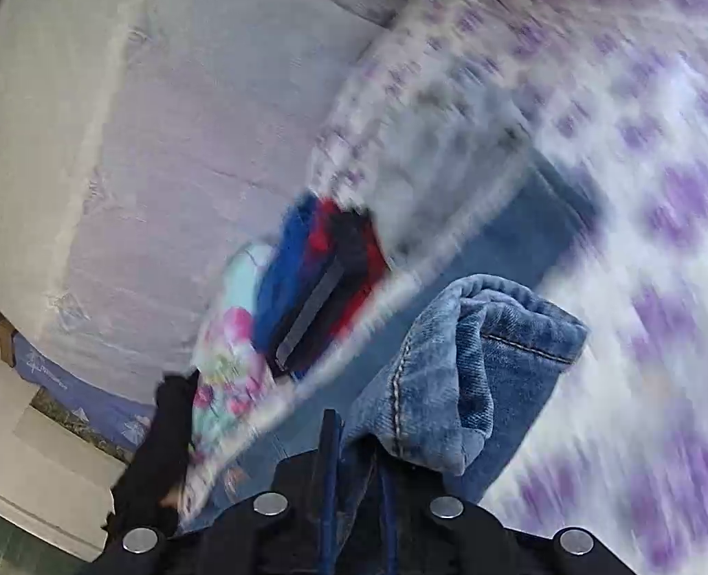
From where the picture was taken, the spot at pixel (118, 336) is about 122.9 cm away.
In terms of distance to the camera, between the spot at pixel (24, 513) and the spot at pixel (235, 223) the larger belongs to the spot at pixel (24, 513).
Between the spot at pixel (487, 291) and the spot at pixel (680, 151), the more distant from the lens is the spot at pixel (680, 151).
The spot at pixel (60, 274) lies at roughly 109.6 cm from the camera.
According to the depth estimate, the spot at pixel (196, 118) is 85.2 cm from the camera.
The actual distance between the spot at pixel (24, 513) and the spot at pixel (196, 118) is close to 181.2 cm.
